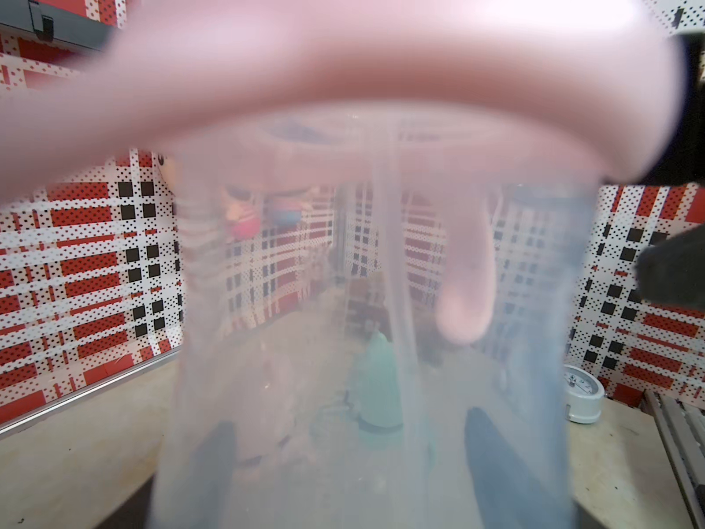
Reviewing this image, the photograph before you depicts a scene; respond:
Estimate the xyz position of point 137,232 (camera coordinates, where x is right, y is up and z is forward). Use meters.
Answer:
(-0.355, 0.049, 0.485)

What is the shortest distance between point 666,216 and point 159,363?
34.92 inches

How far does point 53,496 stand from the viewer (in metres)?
0.31

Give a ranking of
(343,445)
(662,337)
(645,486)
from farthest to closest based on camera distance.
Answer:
(662,337)
(645,486)
(343,445)

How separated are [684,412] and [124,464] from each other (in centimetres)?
84.0

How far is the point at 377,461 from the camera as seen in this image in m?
0.23

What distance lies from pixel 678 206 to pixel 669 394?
12.32 inches

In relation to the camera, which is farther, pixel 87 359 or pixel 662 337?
pixel 662 337

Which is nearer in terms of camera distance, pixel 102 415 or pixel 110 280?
pixel 102 415

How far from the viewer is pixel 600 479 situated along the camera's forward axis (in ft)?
1.25

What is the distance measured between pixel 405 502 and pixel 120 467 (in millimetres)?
378

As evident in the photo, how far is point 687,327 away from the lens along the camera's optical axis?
51.0 centimetres

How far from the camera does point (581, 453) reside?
0.41m

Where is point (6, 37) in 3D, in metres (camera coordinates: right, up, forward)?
(-0.380, 0.234, 0.319)

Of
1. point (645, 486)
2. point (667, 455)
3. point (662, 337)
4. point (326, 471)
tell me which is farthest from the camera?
point (662, 337)

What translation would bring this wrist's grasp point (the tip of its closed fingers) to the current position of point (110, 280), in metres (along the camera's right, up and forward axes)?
(-0.389, 0.026, 0.377)

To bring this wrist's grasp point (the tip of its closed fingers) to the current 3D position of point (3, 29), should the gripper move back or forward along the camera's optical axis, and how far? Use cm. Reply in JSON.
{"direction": "forward", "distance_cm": 21.1}

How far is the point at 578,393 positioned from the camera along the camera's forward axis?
0.46 m

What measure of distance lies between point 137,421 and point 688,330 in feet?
2.85

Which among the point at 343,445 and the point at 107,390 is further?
the point at 107,390

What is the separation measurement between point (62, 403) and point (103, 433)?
0.409 feet

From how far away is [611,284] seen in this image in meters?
0.55

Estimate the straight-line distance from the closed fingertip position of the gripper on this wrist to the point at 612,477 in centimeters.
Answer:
48.6

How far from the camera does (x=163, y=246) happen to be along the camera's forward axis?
52.6 cm

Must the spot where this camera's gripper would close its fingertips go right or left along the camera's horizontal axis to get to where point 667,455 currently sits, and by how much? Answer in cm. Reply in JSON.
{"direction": "right", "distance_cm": 45.1}

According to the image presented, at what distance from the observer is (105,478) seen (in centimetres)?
32.9

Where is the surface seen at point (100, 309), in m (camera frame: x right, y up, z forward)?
(-0.406, -0.068, 0.473)
